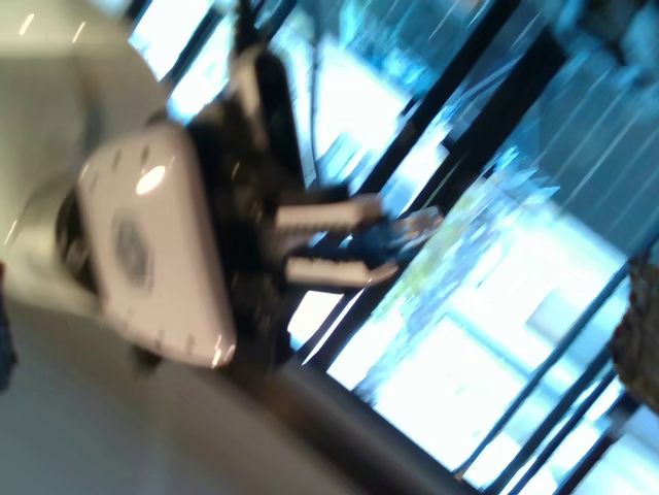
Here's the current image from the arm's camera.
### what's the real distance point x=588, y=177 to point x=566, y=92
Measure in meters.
0.43

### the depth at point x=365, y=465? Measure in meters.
2.05

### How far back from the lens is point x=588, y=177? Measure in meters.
3.06

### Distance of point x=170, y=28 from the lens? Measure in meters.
2.63

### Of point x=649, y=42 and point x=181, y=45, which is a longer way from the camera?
point x=181, y=45

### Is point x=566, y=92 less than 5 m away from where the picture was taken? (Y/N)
Y

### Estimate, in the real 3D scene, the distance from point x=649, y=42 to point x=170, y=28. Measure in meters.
1.82

